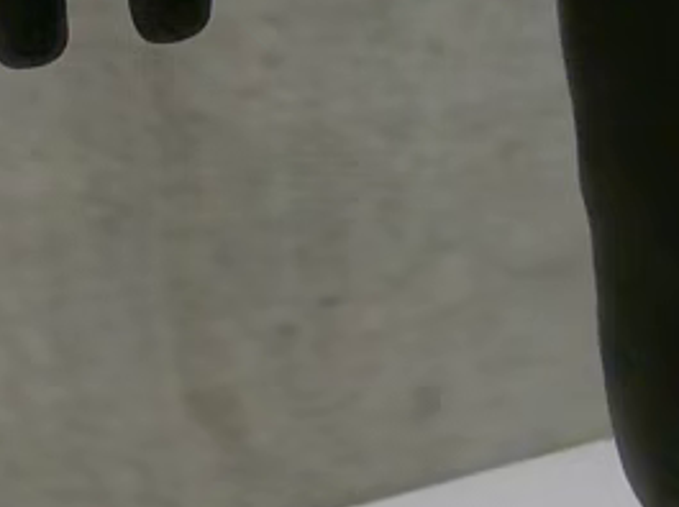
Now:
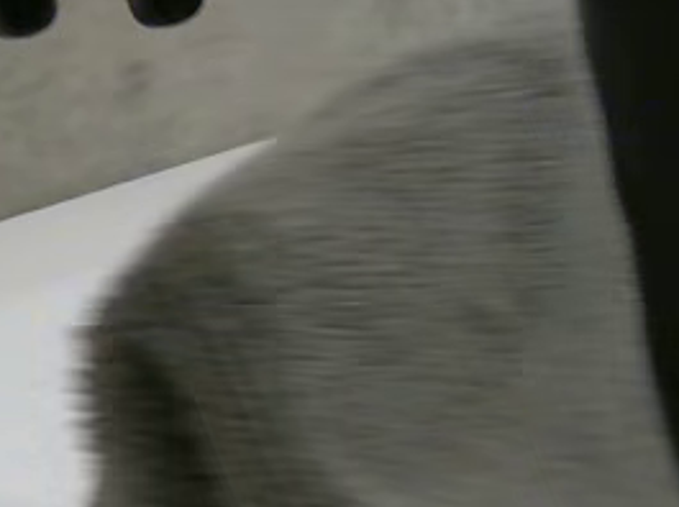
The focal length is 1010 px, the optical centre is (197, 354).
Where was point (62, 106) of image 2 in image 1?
[362, 423]
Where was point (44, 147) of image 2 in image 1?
[343, 457]
